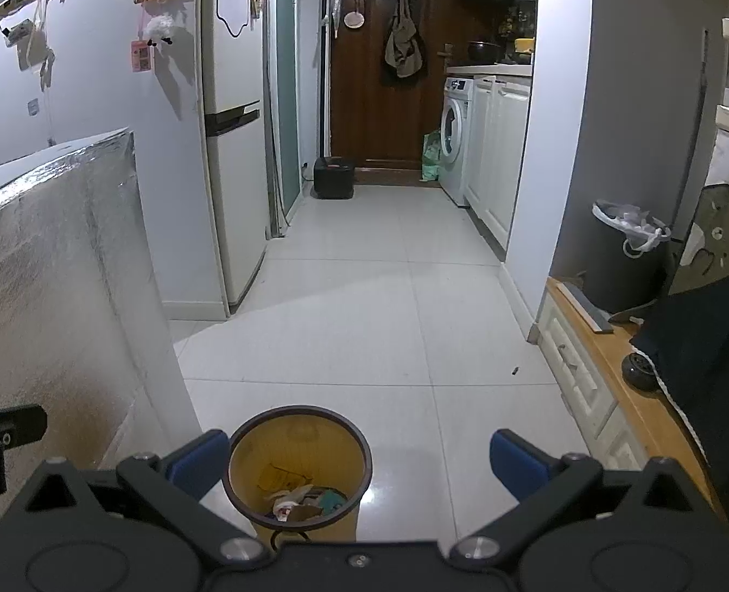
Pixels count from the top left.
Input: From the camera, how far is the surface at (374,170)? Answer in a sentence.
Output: The distance between the lens and the surface at (374,170) is 3.10 metres.
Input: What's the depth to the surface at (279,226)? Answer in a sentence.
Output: The distance from the camera to the surface at (279,226) is 1.96 metres.
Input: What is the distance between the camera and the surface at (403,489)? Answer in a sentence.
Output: Seen from the camera, the surface at (403,489) lies at a depth of 0.83 metres.
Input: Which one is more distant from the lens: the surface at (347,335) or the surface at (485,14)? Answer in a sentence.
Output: Comparing the surface at (485,14) and the surface at (347,335), the more distant object is the surface at (485,14).
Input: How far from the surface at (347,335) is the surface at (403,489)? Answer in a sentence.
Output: The distance separating the surface at (403,489) and the surface at (347,335) is roughly 0.60 metres.
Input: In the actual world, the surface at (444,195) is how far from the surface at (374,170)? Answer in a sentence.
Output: Going straight from the surface at (444,195) to the surface at (374,170) covers 0.67 metres.
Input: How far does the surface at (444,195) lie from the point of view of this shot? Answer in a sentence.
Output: Measured from the camera, the surface at (444,195) is 2.72 metres away.
